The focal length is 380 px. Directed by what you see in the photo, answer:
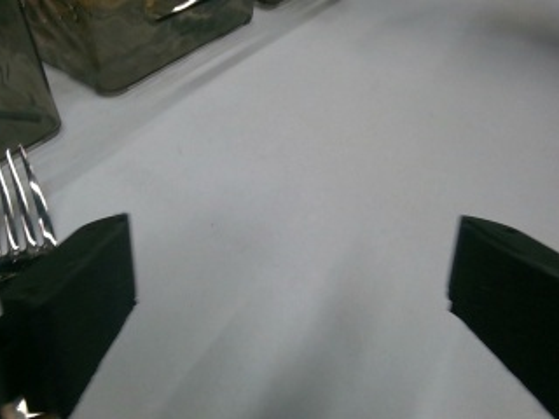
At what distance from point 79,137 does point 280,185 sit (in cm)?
10.6

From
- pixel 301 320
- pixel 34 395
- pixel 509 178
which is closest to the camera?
pixel 34 395

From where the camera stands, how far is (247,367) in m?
0.13

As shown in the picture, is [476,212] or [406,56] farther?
[406,56]

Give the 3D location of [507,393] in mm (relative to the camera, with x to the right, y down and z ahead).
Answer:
(82, 66, 140)

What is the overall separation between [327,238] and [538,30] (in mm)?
350

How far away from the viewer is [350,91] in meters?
0.25

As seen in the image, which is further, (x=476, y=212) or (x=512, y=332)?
(x=476, y=212)

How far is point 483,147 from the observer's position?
23.5 cm

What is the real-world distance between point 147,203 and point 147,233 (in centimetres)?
1.6

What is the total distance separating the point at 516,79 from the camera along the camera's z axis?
0.981ft

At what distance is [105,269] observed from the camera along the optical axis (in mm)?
76

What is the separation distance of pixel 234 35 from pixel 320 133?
0.12 metres

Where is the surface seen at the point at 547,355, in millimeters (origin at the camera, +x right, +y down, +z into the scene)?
(48, 26, 70)

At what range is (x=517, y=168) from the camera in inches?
8.92

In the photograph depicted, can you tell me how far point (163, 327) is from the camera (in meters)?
0.13

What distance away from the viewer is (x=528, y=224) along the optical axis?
7.78 inches

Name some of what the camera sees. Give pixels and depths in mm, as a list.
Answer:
- fork [18, 215]: 153 mm
